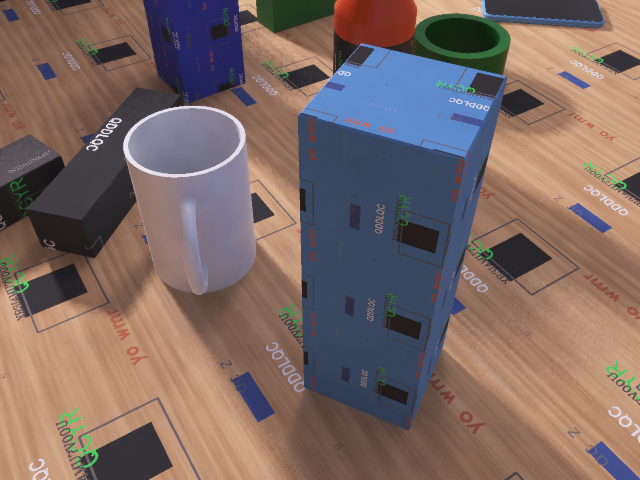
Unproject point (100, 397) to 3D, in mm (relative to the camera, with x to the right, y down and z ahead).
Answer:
(-140, 100, 404)

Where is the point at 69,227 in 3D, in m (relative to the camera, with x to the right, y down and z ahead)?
(-0.186, -0.009, 0.470)

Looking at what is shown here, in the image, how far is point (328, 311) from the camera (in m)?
0.343

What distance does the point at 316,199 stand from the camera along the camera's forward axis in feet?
0.954

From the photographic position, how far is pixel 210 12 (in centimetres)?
59.8

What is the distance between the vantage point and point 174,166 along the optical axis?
472 millimetres

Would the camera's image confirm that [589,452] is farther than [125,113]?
No

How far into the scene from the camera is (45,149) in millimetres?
526

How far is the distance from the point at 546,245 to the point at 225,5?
14.41 inches

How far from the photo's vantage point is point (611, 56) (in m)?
0.716

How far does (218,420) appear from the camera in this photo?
0.393m

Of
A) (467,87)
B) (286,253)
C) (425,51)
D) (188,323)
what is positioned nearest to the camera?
(467,87)

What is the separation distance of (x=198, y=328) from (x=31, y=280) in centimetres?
13.8

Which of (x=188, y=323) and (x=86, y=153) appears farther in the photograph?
(x=86, y=153)

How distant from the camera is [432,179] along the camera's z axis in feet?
0.834

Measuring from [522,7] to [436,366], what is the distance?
1.798 feet

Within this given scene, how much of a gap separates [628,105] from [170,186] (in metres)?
0.489
